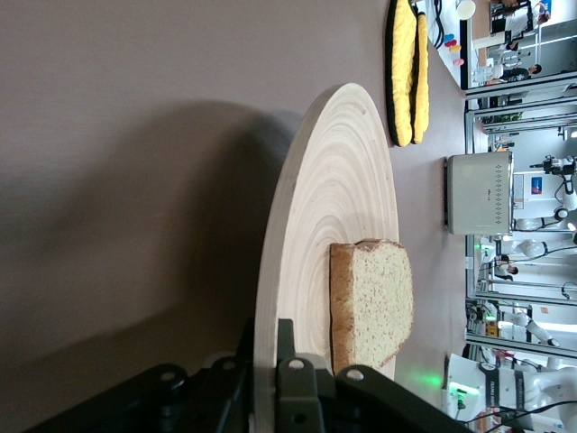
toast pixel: (374, 303)
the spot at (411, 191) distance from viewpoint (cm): 67.2
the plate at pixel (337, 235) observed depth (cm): 26.0
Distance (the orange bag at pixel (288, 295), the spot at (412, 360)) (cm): not in view
